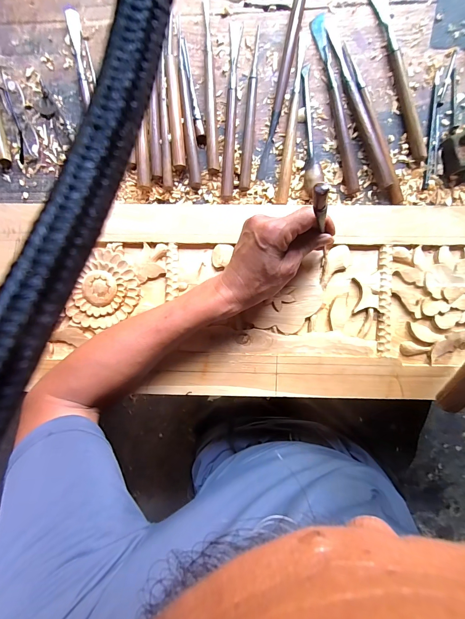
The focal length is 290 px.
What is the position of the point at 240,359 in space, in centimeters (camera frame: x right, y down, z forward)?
(1.1, 6.6, 38.3)

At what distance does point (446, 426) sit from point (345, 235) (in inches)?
34.47

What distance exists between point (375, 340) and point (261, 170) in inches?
11.62

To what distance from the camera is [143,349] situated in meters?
0.320

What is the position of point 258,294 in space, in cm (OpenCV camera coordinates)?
(2.8, -1.6, 31.8)

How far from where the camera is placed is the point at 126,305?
389 millimetres

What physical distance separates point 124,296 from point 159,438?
26.84 inches

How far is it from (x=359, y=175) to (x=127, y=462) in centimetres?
97.8

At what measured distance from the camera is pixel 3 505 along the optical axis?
9.39 inches

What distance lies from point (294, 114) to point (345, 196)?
139 mm

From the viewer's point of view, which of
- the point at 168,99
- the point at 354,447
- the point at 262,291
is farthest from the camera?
the point at 354,447

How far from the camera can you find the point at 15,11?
43.6cm

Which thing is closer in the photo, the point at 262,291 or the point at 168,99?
the point at 262,291

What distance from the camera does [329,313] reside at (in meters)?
0.382

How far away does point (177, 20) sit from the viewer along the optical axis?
1.399ft

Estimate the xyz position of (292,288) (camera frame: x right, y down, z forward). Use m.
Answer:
(0.080, -0.028, 0.382)

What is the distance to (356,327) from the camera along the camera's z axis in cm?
38.8

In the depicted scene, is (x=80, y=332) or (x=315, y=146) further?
(x=315, y=146)

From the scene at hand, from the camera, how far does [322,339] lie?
38.0 cm

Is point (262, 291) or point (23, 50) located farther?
point (23, 50)

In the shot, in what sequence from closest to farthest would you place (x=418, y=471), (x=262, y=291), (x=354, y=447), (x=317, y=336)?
(x=262, y=291) → (x=317, y=336) → (x=354, y=447) → (x=418, y=471)

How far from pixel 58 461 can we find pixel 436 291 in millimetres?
465

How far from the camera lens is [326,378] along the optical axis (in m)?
0.382
